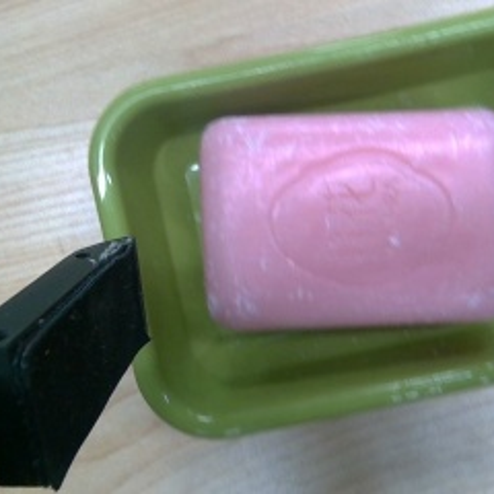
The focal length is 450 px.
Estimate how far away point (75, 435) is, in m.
0.069
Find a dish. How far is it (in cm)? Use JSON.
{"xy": [122, 155], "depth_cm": 11.3}
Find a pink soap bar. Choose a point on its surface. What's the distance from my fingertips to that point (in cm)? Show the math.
Where the fingertips would meet: at (350, 255), depth ≈ 11.2 cm
Pink soap bar: at (359, 217), depth ≈ 10.2 cm
Forward = object depth − fingertip depth = 10.2 − 11.2 = -1.0 cm
Right of the fingertips ≈ 0.1 cm
Down from the fingertips ≈ -0.9 cm
Distance = √(forward² + right² + down²) = √((-1.0)² + 0.1² + (-0.9)²) = 1.3 cm
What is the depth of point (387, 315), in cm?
10.5
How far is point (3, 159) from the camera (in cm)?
14.6
